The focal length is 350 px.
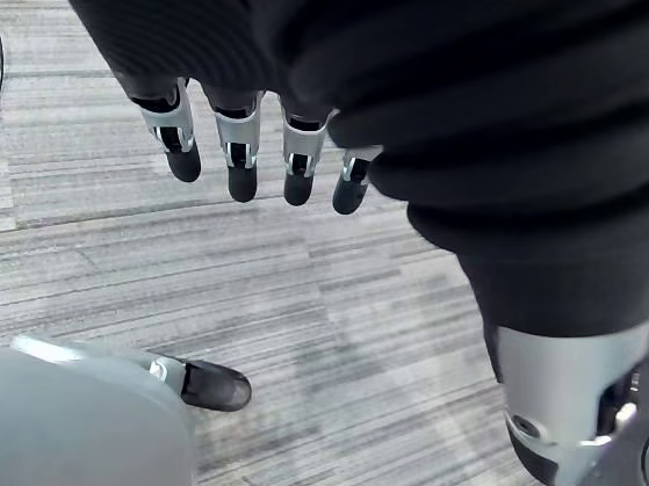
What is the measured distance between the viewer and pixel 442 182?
71 millimetres

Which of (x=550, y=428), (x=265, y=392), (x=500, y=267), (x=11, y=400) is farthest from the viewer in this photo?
(x=265, y=392)

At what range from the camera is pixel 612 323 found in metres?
0.069

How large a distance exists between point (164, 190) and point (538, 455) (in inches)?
24.36

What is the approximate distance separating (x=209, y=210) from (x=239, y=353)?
252 millimetres

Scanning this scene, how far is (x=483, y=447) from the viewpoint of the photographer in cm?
58.4

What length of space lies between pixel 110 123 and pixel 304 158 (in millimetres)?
560

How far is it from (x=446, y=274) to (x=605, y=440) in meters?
0.611

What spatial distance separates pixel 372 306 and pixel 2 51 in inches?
30.14

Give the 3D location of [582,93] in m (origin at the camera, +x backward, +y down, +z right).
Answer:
(-0.051, -0.021, 0.036)

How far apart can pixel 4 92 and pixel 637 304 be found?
0.802 m

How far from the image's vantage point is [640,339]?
0.082m

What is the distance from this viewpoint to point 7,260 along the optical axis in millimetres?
485

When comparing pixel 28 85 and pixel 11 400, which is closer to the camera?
pixel 11 400

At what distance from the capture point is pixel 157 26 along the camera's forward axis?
0.235 ft

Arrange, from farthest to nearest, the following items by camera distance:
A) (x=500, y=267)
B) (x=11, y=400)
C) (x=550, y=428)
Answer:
1. (x=11, y=400)
2. (x=550, y=428)
3. (x=500, y=267)

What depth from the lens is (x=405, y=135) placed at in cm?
6.7

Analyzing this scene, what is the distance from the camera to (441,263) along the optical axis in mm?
703

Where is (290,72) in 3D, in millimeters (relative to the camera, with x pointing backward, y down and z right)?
(-69, -32, -6)

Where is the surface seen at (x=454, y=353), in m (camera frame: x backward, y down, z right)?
(-0.636, 0.203, 0.239)

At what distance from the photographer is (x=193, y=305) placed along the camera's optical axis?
1.821 ft

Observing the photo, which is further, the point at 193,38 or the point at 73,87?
the point at 73,87
